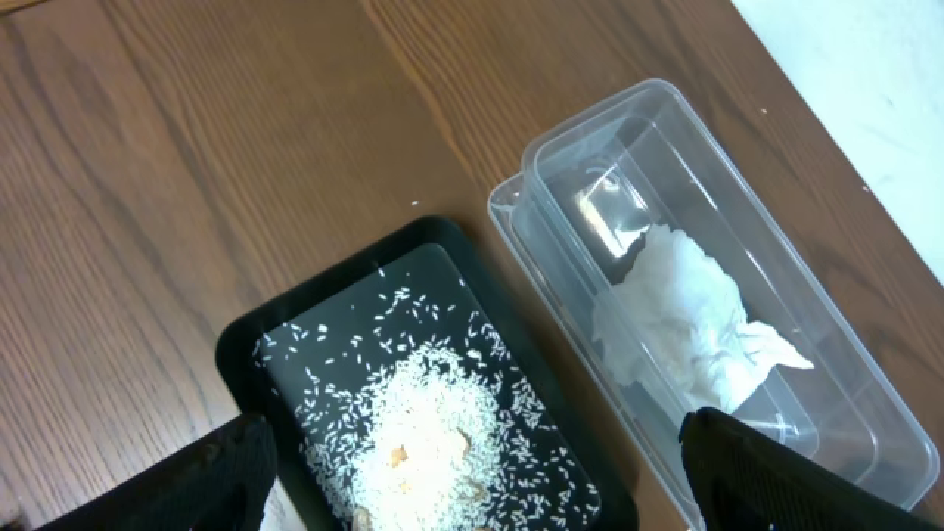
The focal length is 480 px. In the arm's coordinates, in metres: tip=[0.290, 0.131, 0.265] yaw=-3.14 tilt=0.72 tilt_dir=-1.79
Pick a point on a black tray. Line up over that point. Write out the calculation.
Black tray: pixel (453, 278)
Where the gripper would land: (402, 395)
Gap right in the image ≈ 0.036 m
Gap up in the image ≈ 0.093 m
Image right, in the arm's axes = (cos(yaw), sin(yaw)) = (cos(-3.14), sin(-3.14)) = (-1.000, -0.002)
Image up, in the arm's axes = (-sin(yaw), cos(yaw)) = (0.002, -1.000)
Move = gap right × image right + gap up × image up = 0.036 × (-1.000, -0.002) + 0.093 × (0.002, -1.000) = (-0.036, -0.093) m
Goal = tip + move = (0.290, 0.131) + (-0.036, -0.093) = (0.254, 0.038) m
Distance to move = √((-0.036)² + (-0.093)²) = 0.100 m
Already lined up (within 0.02 m)? 0.100 ≥ 0.02, so no
